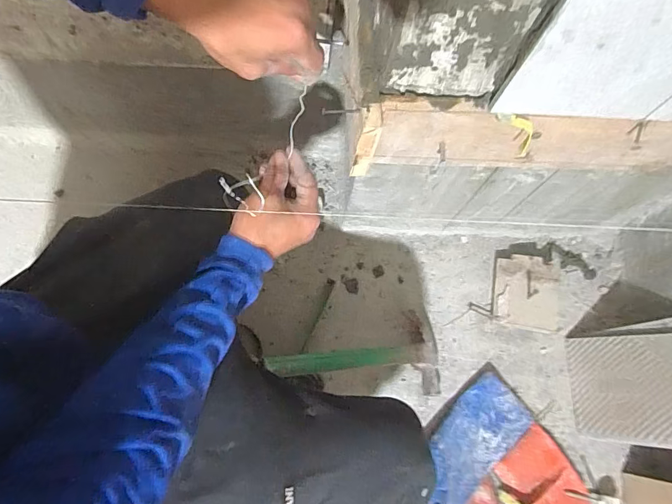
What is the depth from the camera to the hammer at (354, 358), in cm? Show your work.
Edges: (264, 359), (439, 380)
Actual span across the line of sight ≈ 25.1 cm
Span in pixels = sqrt((439 - 264)^2 + (380 - 359)^2) = 176 px
Focal length ≈ 420 px
Depth = focal length * actual span / span in pixels = 420 * 25.1 / 176 = 59.9 cm
